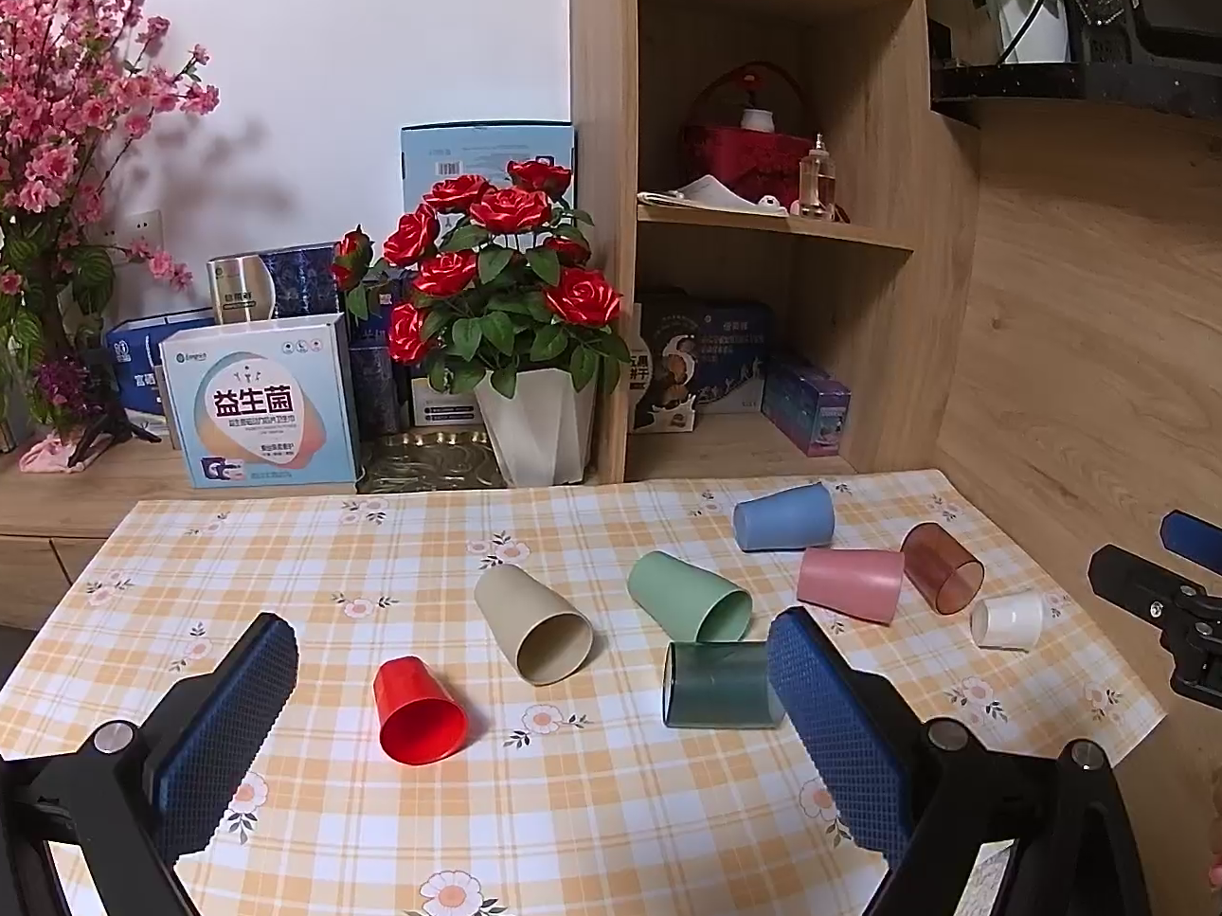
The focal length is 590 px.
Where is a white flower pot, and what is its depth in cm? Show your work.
Pixel: (540, 430)
Edge pixels: (489, 434), (591, 421)
Apparent size = √((591 - 489)² + (434 - 421)²) = 103 px
Actual size ≈ 13.4 cm
Depth = focal length × actual size / apparent size = 590 × 13.4 / 103 = 76.8 cm
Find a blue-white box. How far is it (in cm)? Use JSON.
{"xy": [260, 396], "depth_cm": 75.5}
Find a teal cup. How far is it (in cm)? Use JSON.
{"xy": [692, 601], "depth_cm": 46.1}
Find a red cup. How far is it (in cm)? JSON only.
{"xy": [424, 726], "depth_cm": 40.4}
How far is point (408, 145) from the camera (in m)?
0.81
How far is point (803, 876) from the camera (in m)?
0.28
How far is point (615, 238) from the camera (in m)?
0.64
